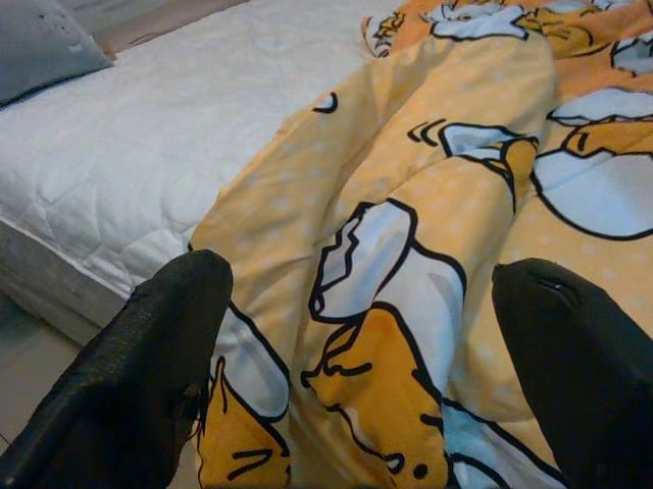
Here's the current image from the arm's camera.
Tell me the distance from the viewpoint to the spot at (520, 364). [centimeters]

Approximately 9.0 cm.

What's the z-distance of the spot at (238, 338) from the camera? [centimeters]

I'd estimate 34.5 cm.

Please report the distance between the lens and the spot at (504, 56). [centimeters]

About 45.7 cm from the camera.

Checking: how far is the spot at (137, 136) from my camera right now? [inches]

It's 27.1 in away.

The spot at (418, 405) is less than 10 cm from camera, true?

No.

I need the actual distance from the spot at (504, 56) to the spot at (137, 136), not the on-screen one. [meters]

0.561 m or so.

